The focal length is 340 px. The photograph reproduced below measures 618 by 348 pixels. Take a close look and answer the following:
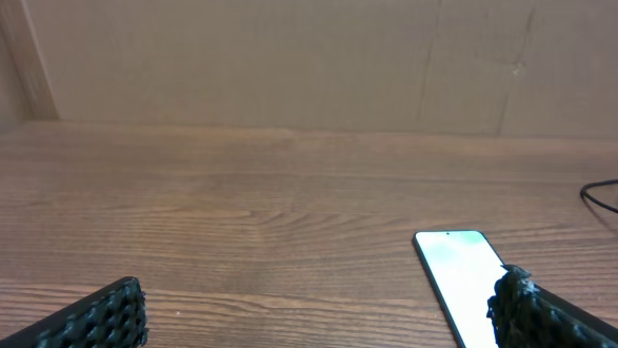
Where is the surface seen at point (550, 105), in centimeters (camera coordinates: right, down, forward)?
(41.8, -11.8, 58.6)

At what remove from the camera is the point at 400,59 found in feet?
1.846

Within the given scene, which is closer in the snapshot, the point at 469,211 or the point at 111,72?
the point at 469,211

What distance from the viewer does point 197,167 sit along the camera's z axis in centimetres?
49.8

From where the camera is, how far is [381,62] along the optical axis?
1.859ft

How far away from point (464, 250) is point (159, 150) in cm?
45.6

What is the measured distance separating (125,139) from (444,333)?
549 millimetres

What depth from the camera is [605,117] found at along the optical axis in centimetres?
59.0

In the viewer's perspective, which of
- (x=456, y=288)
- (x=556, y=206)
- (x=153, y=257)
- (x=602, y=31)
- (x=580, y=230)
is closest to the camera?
(x=456, y=288)

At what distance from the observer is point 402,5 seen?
1.723 ft

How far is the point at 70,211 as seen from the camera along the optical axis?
15.79 inches

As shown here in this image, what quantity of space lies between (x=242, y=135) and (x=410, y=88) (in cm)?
29.9

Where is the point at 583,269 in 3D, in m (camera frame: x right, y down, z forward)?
(0.270, 0.094, 0.332)

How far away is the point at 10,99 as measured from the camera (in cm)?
60.9

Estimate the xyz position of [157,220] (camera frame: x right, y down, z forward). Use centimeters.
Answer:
(-17.2, 5.3, 38.7)

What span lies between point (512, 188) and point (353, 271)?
0.276m

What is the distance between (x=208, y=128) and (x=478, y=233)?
0.467 metres

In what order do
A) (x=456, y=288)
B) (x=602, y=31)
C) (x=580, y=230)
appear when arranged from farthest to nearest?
(x=602, y=31) > (x=580, y=230) > (x=456, y=288)

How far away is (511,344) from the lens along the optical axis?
0.086 metres

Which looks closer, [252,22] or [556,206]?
[556,206]

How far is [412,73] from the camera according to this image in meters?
0.572

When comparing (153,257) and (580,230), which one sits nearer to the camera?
(153,257)
